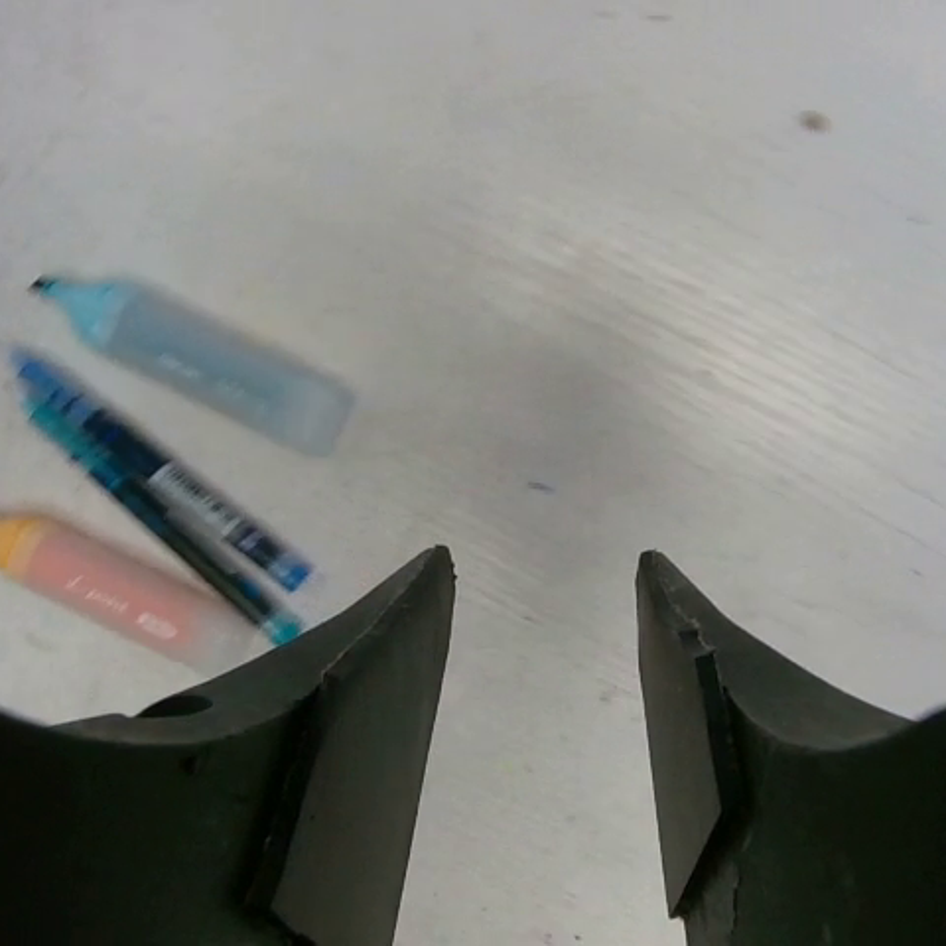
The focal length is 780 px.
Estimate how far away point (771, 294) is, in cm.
24.3
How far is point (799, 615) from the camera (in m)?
0.263
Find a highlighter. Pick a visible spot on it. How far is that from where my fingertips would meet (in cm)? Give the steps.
Where the fingertips would meet: at (543, 570), depth ≈ 14.9 cm
Highlighter: at (69, 566), depth ≈ 24.8 cm
Forward = object depth - fingertip depth = 24.8 - 14.9 = 9.9 cm
Right of the fingertips ≈ -15.8 cm
Down from the fingertips ≈ 1.0 cm
Total distance = √(forward² + right² + down²) = √(9.9² + (-15.8)² + 1.0²) = 18.7 cm
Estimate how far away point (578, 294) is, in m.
0.243
